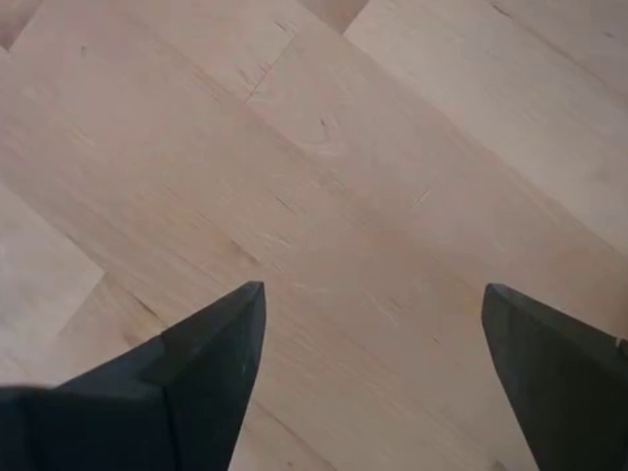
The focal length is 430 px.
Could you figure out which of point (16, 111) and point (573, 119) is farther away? point (16, 111)
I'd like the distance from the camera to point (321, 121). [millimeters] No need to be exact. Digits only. 168
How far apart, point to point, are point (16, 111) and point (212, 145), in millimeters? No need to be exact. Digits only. 91
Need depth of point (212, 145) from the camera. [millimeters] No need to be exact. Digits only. 175
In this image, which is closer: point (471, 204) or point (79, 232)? point (471, 204)
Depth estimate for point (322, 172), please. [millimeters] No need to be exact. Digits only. 169
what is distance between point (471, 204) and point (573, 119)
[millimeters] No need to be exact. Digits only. 49
